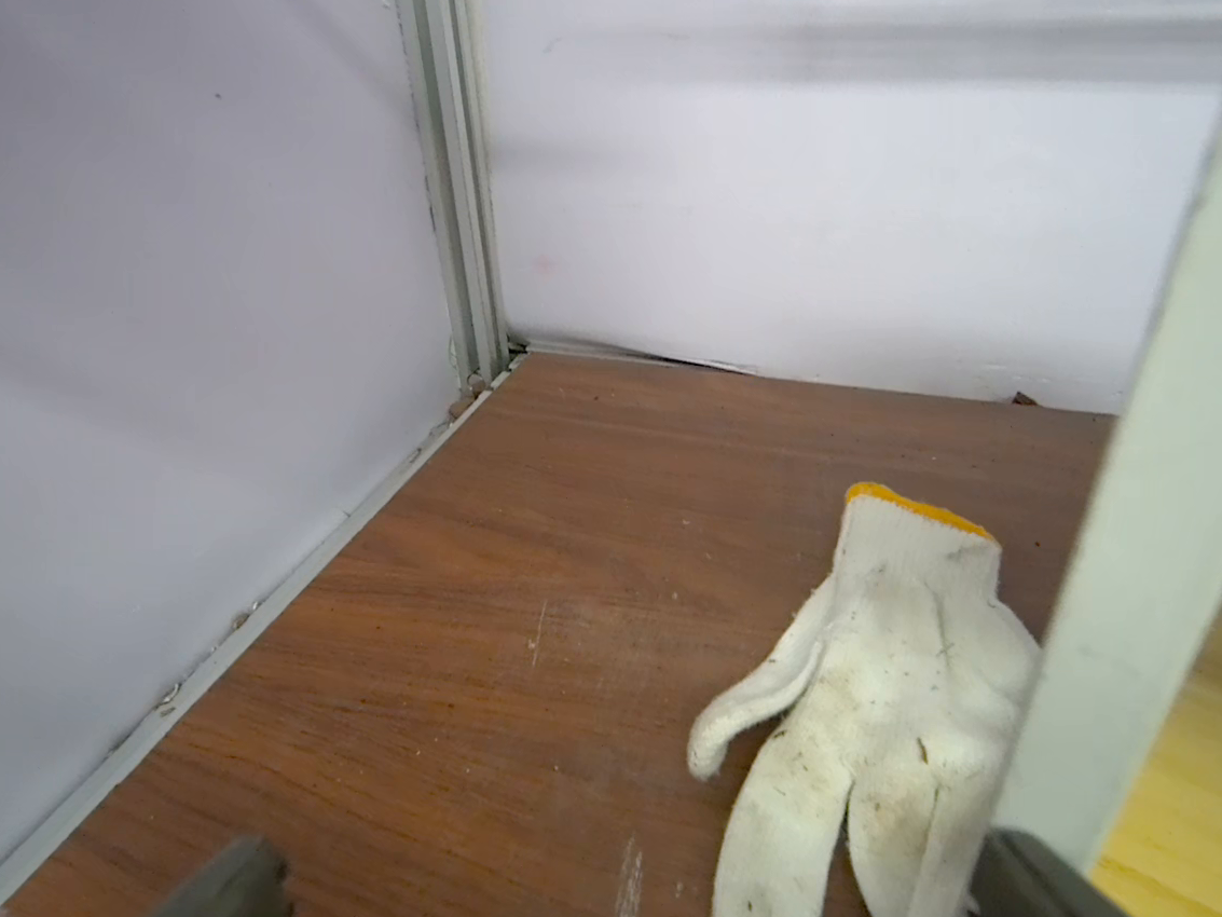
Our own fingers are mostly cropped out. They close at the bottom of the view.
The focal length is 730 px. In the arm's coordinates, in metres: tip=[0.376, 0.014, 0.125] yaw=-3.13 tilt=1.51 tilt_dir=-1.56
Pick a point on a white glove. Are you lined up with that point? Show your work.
White glove: pixel (852, 744)
Where the gripper would land if lowered vertically: below the picture
Error right in the picture ≈ 0.071 m
Error up in the picture ≈ 0.100 m
Picture right, in the arm's axes = (cos(yaw), sin(yaw)) = (cos(-3.13), sin(-3.13)) = (-1.000, -0.012)
Picture up, in the arm's axes = (-sin(yaw), cos(yaw)) = (0.012, -1.000)
Move = error right · picture right + error up · picture up = 0.071 · (-1.000, -0.012) + 0.100 · (0.012, -1.000) = (-0.070, -0.101) m
Goal = tip + move = (0.376, 0.014) + (-0.070, -0.101) = (0.306, -0.087) m
Length of the move = √((-0.070)² + (-0.101)²) = 0.123 m
Lined up (within 0.02 m)? 0.123 ≥ 0.02, so no
